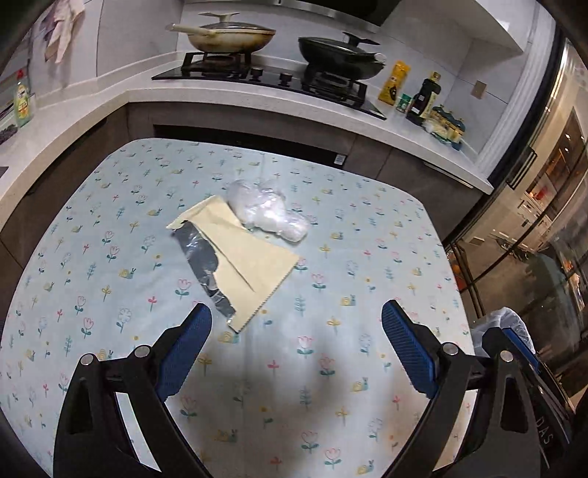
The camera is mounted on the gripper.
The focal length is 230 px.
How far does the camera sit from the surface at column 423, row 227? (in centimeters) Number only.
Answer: 38.6
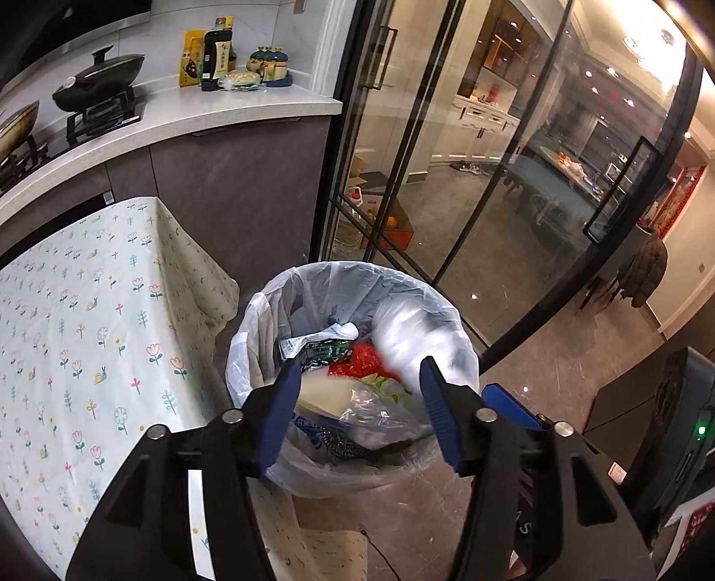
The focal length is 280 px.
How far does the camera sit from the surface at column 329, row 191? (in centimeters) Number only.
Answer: 91.1
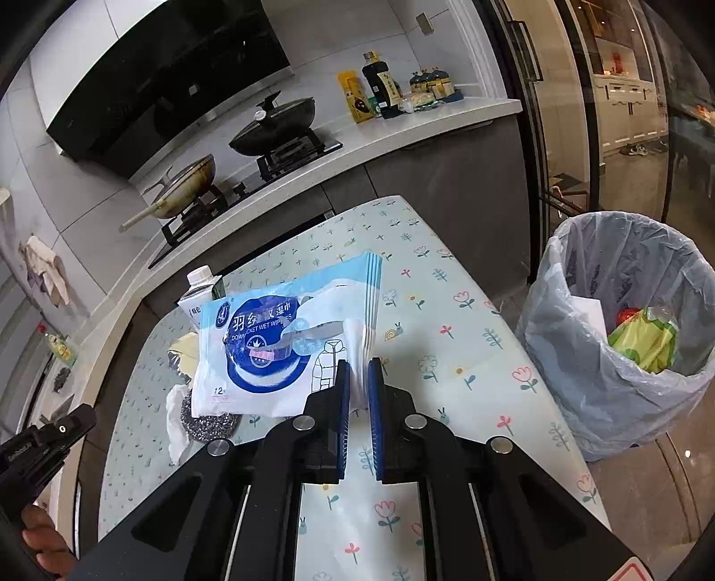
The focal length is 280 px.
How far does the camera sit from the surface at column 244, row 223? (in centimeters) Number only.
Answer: 65.6
